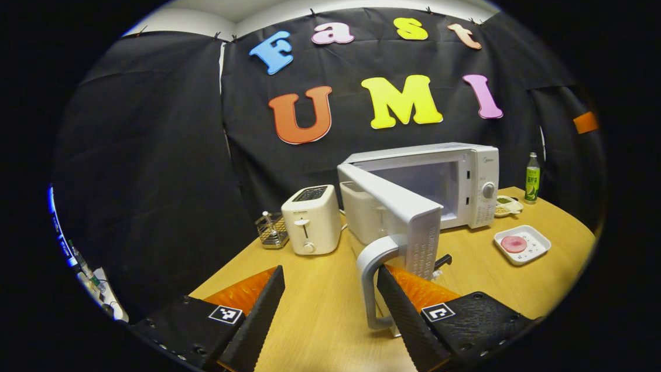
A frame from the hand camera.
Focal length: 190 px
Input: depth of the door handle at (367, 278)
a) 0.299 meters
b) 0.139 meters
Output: b
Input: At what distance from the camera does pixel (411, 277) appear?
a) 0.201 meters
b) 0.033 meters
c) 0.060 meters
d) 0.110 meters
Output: d
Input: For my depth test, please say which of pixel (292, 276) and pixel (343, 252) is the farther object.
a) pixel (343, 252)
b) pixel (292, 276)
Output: a
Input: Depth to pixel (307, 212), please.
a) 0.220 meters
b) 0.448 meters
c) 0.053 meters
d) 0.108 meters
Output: b
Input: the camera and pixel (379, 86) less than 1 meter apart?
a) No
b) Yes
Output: b
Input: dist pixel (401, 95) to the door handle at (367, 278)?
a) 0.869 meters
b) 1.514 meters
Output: a
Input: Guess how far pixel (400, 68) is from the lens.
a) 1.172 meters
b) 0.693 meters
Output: b
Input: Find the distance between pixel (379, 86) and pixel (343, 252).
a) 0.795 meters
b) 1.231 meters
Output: a
